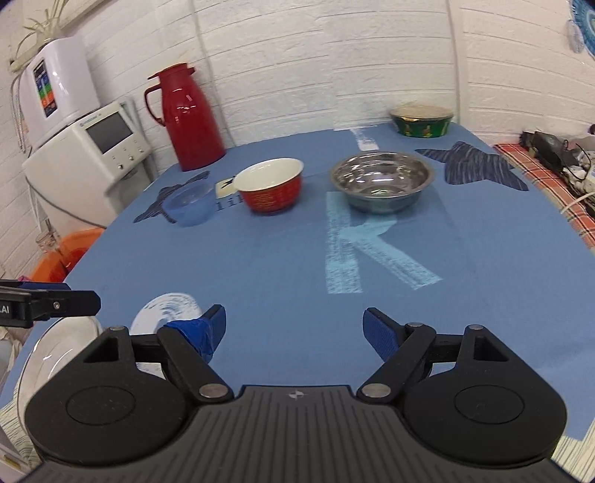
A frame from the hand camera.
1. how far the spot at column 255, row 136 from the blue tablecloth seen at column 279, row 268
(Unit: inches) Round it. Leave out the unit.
22
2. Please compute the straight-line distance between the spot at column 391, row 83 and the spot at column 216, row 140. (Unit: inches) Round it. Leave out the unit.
20
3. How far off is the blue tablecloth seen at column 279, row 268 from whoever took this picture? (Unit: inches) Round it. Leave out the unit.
13
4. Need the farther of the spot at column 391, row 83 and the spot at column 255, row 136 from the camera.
spot at column 255, row 136
